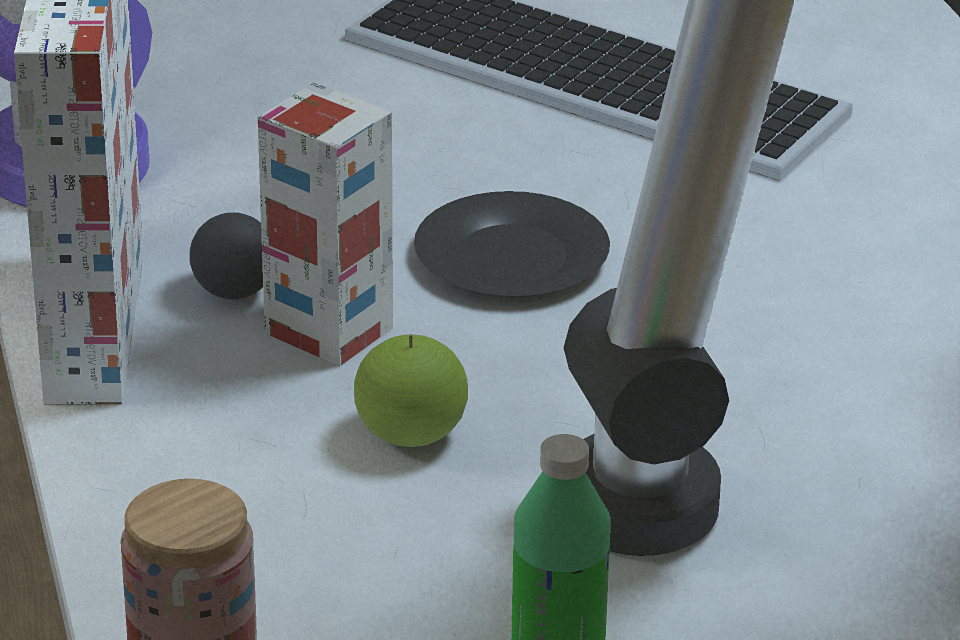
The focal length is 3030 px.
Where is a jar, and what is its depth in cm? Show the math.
Position in the image: (188, 564)
Edges: (122, 562), (253, 557)
Size in the image = √((253 - 122)² + (562 - 557)²) = 131 px
Physical size ≈ 8.0 cm
Depth = focal length · physical size / size in the image = 3030 · 8.0 / 131 = 185.0 cm
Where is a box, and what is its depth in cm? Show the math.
Position in the image: (326, 222)
Edges: (324, 86), (327, 360)
Size in the image = √((327 - 324)² + (360 - 86)²) = 274 px
Physical size ≈ 20.6 cm
Depth = focal length · physical size / size in the image = 3030 · 20.6 / 274 = 227.8 cm
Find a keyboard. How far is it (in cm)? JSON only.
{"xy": [578, 69], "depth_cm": 261.3}
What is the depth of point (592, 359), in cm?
203.6
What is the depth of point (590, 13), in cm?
273.0
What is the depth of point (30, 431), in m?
2.189
